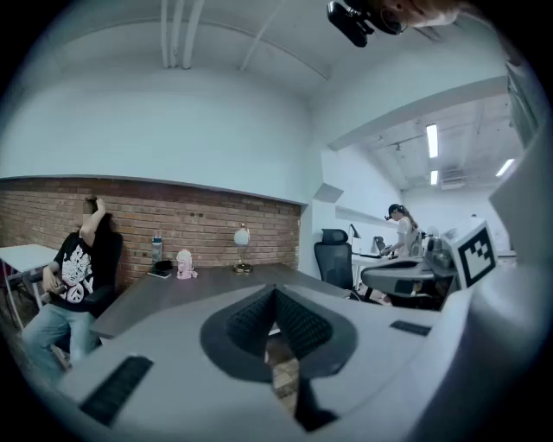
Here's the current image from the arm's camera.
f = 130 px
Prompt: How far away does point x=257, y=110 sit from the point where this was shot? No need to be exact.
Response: I'd say 115 cm.

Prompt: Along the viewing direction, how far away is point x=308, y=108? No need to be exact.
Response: Roughly 157 cm from the viewpoint.

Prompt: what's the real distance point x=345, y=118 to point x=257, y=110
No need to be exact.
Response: Estimated: 97 cm.

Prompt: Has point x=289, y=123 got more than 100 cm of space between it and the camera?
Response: Yep

